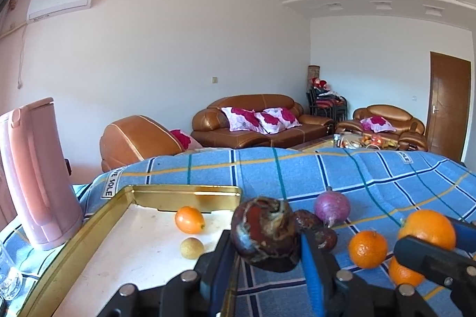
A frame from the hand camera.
With view-space z negative in front of the camera, would the dark red-brown passion fruit at [264, 235] or the purple fruit at [331, 206] have a z of greater magnitude? Answer the dark red-brown passion fruit at [264, 235] or the purple fruit at [331, 206]. Format: JSON
Answer:
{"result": "the purple fruit"}
In a copy of this image mirrored left-to-right, is the small yellow-green fruit at [191, 248] to the left or right of the dark red-brown passion fruit at [264, 235]? Format: JSON
Answer:
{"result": "right"}
If this photo were converted to a disparity image with closer points shown lighter, which would be darker, the purple fruit at [331, 206] or the dark red-brown passion fruit at [264, 235]? Format: JSON
Answer:
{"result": "the purple fruit"}
Is it untrue that the small yellow-green fruit at [191, 248] is not right of the purple fruit at [331, 206]? Format: JSON
Answer:
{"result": "no"}
Which way should I slide the picture under the crop box to centre the purple fruit at [331, 206], right or left? Format: JSON
Answer:
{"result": "left"}
